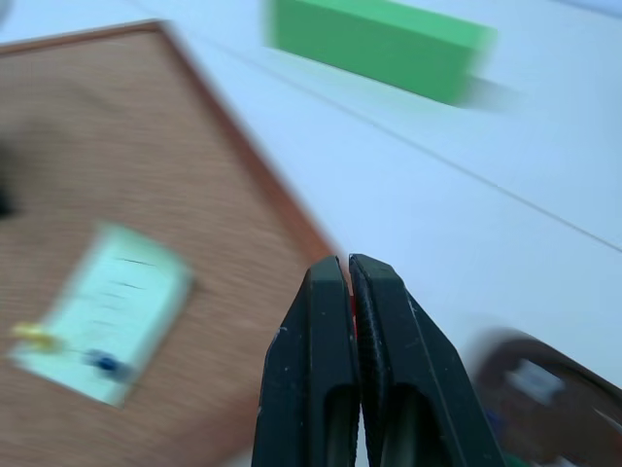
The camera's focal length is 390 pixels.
line length point (167, 51) to point (359, 111) (centimetres)	18.3
sensor-to-point (594, 409) distance (centimetres)	15.2
point (212, 128) distance to camera (centimetres)	26.9
point (167, 51) z distance from camera (centimetres)	34.1
point (86, 190) distance from lens (centimetres)	22.6
camera depth of point (464, 41) (centimetres)	29.2
